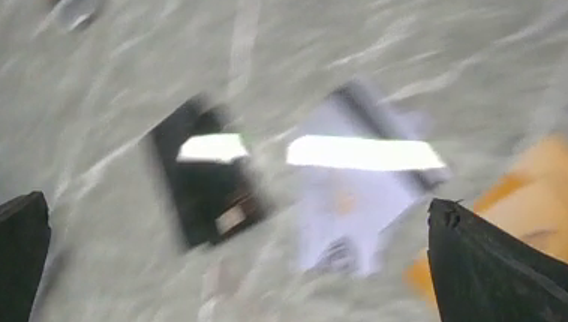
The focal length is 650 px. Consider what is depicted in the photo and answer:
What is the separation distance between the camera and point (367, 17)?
410 mm

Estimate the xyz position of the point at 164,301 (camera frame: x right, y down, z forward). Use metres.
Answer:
(-0.086, 0.100, 0.467)

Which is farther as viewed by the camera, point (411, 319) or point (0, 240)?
point (411, 319)

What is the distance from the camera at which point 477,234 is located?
0.392 ft

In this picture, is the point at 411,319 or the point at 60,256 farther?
the point at 60,256

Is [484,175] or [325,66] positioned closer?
[484,175]

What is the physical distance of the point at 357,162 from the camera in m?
0.410

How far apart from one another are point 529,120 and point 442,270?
260 mm

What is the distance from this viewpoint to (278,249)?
0.432m

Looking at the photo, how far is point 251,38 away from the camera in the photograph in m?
0.444

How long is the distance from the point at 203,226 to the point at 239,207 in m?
0.032

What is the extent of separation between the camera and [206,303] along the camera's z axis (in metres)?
0.453

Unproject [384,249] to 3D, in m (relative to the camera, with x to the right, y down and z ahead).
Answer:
(0.061, 0.053, 0.402)

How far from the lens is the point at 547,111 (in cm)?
36.7

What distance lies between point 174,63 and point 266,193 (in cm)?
11.9

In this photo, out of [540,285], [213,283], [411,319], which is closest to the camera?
[540,285]

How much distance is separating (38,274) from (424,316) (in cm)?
29.3

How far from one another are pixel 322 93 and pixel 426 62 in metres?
0.069

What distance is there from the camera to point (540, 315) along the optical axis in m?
0.091

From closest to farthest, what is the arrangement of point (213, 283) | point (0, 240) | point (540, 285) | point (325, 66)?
1. point (540, 285)
2. point (0, 240)
3. point (325, 66)
4. point (213, 283)

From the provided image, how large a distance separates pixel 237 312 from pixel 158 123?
14.6cm

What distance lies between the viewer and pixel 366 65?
41.0cm

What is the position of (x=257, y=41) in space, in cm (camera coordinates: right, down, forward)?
(-1.9, -8.2, 44.2)
